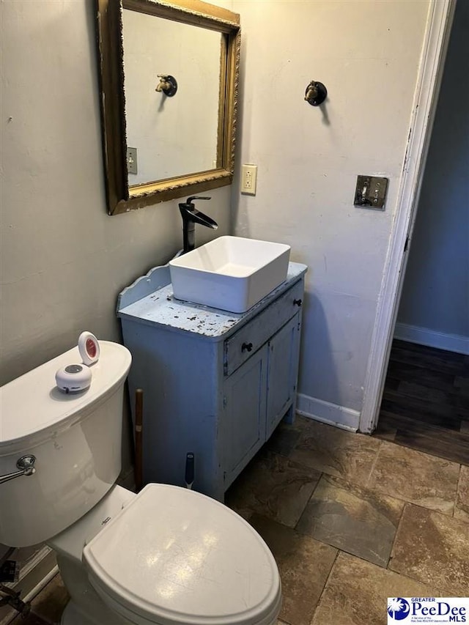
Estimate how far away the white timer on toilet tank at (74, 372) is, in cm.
115.4
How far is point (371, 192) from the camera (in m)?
1.812
